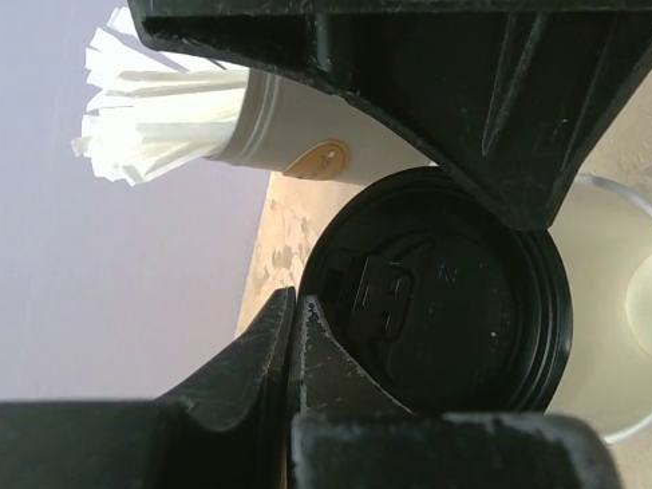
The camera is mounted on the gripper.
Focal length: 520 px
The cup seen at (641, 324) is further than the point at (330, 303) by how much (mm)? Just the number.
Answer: 89
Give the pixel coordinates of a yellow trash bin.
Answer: no yellow trash bin in this image
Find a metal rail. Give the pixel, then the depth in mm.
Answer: not in the image
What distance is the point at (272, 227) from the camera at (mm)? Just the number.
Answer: 603
